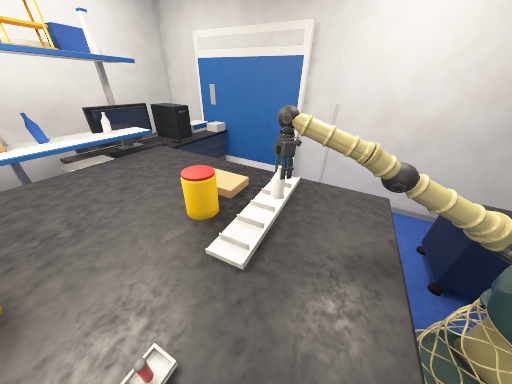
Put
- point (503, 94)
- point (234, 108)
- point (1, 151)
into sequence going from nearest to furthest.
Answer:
point (1, 151), point (503, 94), point (234, 108)

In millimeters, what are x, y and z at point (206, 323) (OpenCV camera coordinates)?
(-147, 390, 553)

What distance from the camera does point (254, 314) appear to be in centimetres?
57.9

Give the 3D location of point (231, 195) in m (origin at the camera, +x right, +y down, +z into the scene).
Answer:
(-0.149, 0.021, 1.135)

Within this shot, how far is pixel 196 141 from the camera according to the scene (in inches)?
103.31

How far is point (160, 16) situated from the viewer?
9.952ft

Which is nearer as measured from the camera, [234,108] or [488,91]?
[488,91]

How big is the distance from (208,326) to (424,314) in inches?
72.08

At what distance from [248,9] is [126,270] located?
126.36 inches

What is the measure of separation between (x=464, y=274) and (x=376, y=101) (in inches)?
75.14

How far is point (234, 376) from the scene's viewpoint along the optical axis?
45.6cm

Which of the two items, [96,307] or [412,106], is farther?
[412,106]

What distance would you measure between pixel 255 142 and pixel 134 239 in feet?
8.39

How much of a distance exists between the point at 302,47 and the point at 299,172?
166.4cm

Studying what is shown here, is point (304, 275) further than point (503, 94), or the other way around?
point (503, 94)

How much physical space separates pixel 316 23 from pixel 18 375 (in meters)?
3.23

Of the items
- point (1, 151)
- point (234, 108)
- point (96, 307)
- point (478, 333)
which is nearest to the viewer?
point (96, 307)

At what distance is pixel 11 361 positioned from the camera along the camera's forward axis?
467 mm

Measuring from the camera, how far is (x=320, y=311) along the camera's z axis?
59.2cm

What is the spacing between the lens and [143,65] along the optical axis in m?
3.05

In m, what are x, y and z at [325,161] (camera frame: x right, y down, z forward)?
(1.049, -0.460, 2.816)

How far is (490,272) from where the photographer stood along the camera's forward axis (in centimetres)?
136.9

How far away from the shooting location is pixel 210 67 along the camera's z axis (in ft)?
9.51
